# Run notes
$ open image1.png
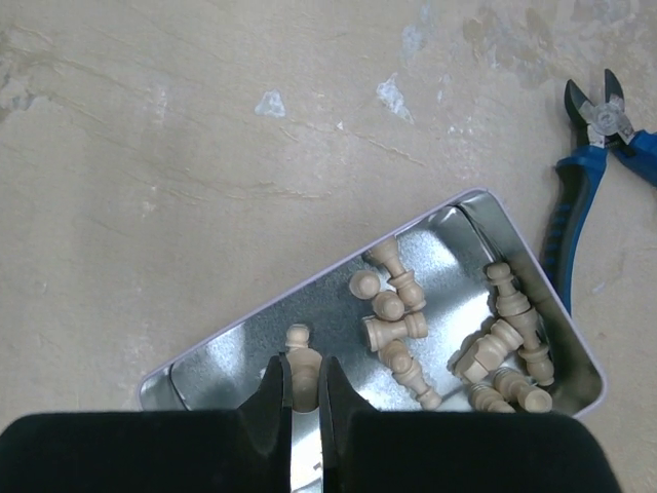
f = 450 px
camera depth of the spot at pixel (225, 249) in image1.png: 0.253 m
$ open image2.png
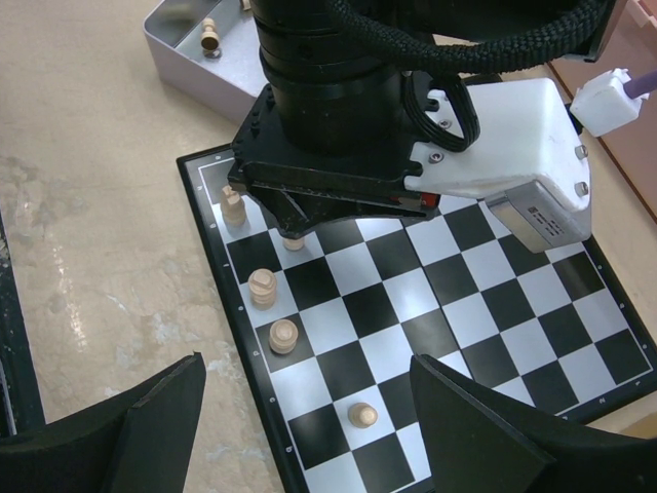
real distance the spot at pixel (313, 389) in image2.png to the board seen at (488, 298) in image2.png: 0.141 m
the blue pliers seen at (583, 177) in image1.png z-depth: 0.241 m
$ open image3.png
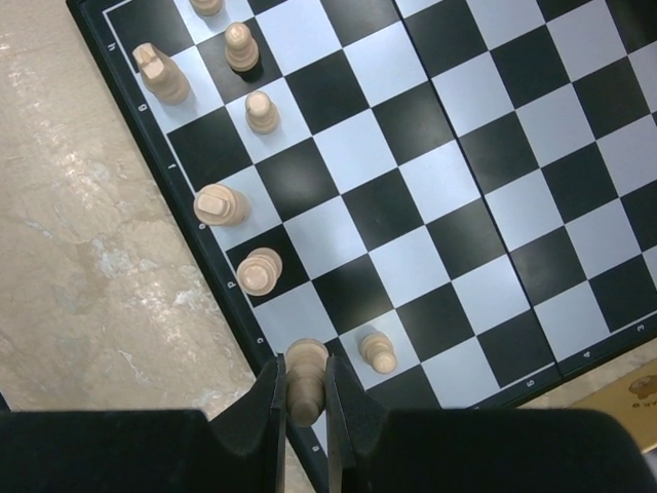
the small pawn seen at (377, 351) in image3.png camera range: 0.205 m
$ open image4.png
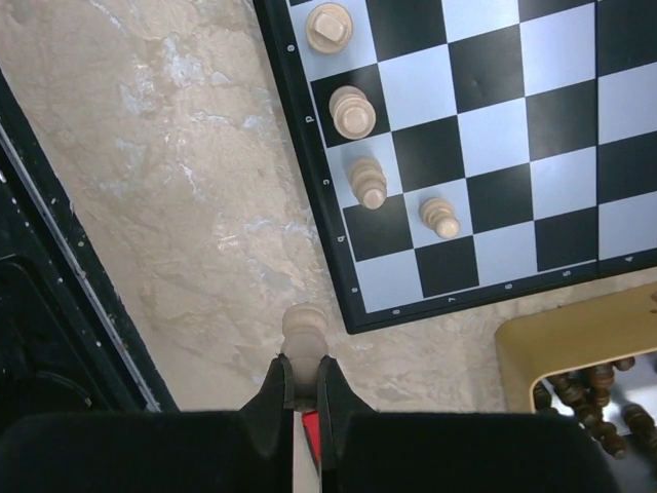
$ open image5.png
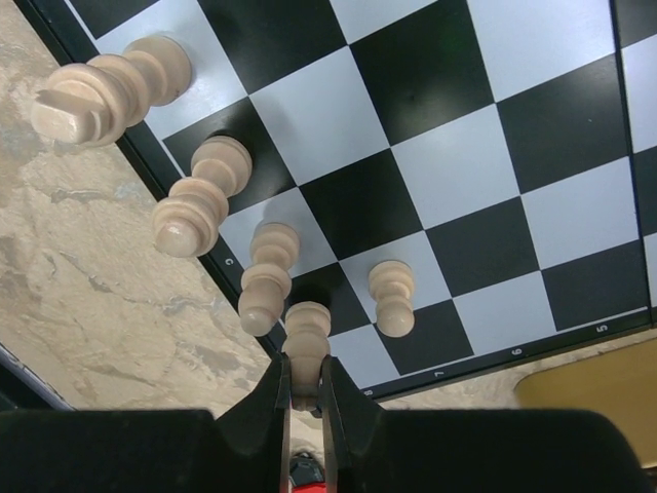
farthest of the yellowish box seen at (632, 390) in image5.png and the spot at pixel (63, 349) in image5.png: The spot at pixel (63, 349) in image5.png
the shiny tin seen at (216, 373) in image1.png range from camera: 0.245 m
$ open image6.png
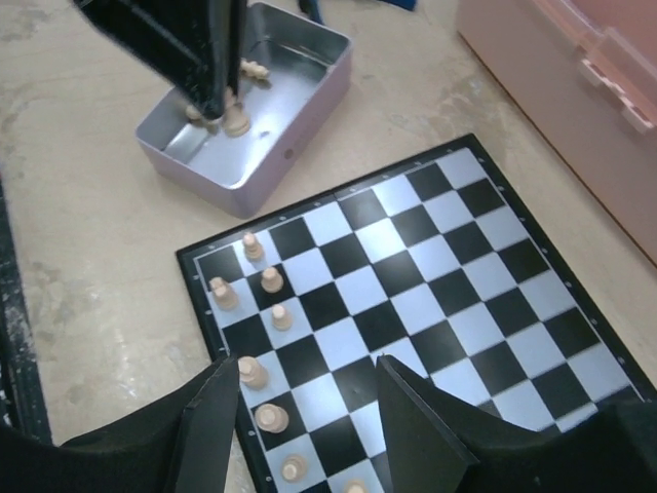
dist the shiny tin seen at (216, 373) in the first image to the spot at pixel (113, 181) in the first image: 0.125 m
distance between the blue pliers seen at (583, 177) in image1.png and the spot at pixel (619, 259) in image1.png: 0.057 m
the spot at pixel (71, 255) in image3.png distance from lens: 0.230 m
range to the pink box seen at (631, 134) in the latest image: 0.323 m
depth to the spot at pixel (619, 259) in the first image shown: 0.259 m
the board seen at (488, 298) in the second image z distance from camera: 0.325 m
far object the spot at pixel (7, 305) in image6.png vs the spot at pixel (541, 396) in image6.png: The spot at pixel (7, 305) in image6.png
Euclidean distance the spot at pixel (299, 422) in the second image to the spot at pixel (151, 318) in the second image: 0.125 m
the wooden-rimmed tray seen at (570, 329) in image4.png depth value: 0.256 m
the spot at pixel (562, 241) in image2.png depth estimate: 0.188 m
